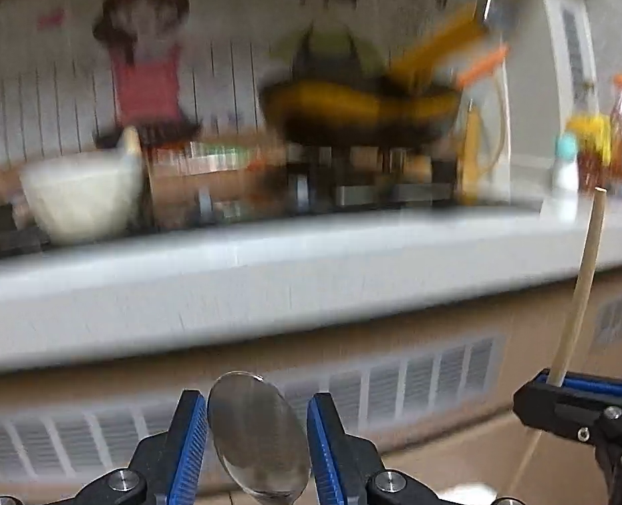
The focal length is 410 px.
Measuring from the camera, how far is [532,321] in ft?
1.298

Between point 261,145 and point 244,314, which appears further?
point 261,145

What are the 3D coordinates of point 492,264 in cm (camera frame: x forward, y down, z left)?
(32.2, 0.7, -15.2)

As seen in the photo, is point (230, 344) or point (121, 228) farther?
point (121, 228)

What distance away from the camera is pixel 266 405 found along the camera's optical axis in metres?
0.119

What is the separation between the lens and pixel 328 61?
2.749ft

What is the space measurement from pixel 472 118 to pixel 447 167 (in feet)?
1.099

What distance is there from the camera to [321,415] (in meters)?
0.104

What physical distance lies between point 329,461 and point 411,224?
0.881 ft

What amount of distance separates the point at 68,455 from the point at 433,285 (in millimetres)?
323

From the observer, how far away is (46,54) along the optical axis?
0.639m

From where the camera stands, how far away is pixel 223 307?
255 mm

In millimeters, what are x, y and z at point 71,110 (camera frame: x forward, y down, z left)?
(685, -299, 464)

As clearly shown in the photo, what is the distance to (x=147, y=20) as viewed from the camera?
697 millimetres

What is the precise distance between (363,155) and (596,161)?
61.6cm

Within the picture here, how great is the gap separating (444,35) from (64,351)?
1.327 ft

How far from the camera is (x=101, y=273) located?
0.746ft

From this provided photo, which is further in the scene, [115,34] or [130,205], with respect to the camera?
[115,34]

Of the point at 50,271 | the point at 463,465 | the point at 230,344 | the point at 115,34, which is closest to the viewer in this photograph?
the point at 50,271

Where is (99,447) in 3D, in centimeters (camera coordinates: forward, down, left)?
(26.8, 15.4, 16.5)

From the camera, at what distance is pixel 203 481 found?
30.8 centimetres

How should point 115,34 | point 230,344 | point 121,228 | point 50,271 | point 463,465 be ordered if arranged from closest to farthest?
point 50,271 → point 230,344 → point 121,228 → point 463,465 → point 115,34

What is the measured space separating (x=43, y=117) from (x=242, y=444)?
826mm
